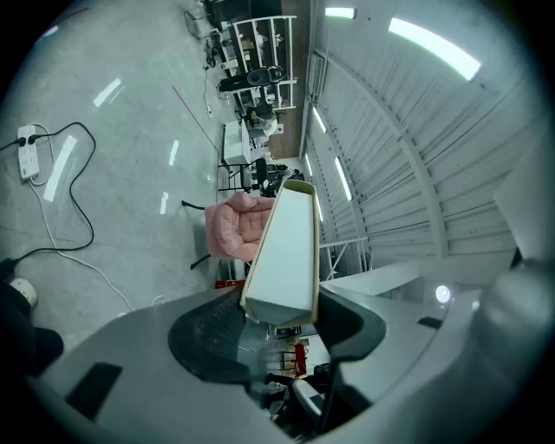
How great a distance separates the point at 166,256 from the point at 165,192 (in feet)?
1.69

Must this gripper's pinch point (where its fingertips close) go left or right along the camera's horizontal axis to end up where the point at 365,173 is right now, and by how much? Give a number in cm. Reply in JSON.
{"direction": "right", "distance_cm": 205.3}

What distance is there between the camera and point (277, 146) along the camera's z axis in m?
5.60

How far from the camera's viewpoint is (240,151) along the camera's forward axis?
6.860ft

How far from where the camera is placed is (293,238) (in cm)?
10.2

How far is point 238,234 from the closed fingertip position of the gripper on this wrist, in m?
1.36

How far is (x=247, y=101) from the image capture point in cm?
343.4

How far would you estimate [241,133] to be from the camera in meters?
2.18

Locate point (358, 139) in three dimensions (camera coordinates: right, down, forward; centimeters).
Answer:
(193.7, -199.7, 255.5)

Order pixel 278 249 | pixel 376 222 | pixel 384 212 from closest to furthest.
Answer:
pixel 278 249 < pixel 384 212 < pixel 376 222

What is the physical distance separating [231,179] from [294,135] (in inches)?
170.68

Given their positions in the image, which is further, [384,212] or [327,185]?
[327,185]

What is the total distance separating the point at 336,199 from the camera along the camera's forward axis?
4.62 metres

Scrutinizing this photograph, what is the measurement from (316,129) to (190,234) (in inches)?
232.99

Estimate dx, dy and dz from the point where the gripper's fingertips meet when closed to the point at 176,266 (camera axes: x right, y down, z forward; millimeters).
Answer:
(-852, 319, 792)

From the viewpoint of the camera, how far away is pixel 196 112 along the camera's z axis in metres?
1.28

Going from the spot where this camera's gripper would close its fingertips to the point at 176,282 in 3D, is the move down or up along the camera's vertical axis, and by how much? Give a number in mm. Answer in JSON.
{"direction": "down", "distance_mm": 438}

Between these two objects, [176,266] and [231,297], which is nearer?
[231,297]

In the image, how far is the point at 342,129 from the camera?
3129 millimetres

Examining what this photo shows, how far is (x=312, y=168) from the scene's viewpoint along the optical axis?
527.2 cm

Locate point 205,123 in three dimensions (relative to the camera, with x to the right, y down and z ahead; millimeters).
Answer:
(-1086, -1472, 1536)

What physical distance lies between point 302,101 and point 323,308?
6000 millimetres

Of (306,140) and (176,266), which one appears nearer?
(176,266)

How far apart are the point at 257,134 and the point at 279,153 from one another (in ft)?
4.74

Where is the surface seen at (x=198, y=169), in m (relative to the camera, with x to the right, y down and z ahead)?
(-0.976, -0.644, 1.399)

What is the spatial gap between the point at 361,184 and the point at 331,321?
3.68m

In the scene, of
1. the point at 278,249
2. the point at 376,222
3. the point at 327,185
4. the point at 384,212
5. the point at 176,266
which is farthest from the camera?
the point at 327,185
